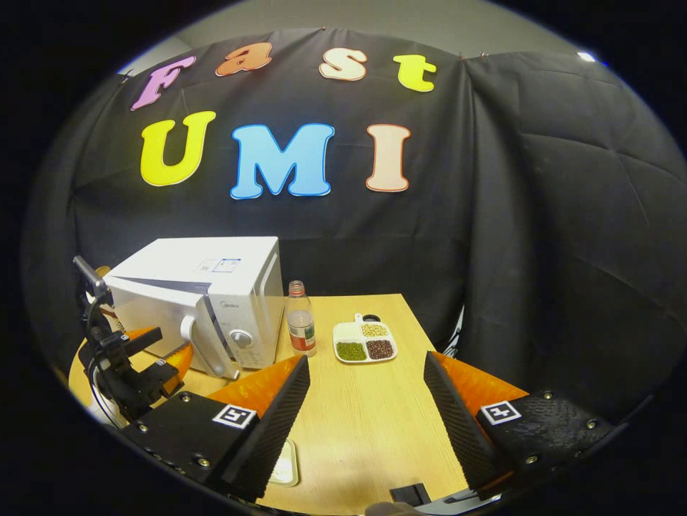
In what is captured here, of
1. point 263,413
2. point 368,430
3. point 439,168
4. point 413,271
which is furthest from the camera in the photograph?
point 413,271

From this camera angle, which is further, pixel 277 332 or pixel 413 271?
pixel 413 271

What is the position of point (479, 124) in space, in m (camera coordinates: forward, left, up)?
(0.645, -0.524, 0.615)

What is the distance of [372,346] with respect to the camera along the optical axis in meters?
0.55

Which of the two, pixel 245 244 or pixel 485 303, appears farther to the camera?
pixel 485 303

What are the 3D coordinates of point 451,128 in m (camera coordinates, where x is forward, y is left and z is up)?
(0.728, -0.430, 0.613)

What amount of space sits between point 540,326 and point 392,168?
0.81 metres

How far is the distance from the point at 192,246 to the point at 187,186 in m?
0.32

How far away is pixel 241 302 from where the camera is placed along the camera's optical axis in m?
0.35

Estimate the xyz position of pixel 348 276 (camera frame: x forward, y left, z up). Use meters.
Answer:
(0.889, -0.020, -0.084)

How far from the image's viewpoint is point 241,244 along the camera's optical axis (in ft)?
1.82

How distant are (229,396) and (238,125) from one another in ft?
2.81

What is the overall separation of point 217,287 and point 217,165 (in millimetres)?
559

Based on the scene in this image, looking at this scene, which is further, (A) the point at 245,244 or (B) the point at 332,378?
(A) the point at 245,244

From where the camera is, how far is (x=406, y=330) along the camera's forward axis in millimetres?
630

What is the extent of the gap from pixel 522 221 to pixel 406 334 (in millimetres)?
536

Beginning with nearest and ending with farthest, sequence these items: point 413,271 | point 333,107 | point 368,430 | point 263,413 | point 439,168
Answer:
point 263,413 < point 368,430 < point 333,107 < point 439,168 < point 413,271

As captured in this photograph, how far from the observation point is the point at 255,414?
6.6cm

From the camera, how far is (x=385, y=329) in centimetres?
61.9

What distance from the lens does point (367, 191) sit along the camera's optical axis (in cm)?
79.3

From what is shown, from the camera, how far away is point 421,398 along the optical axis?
1.256 ft

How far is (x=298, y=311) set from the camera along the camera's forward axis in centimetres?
46.5

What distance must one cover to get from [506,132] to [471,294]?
69.4 centimetres
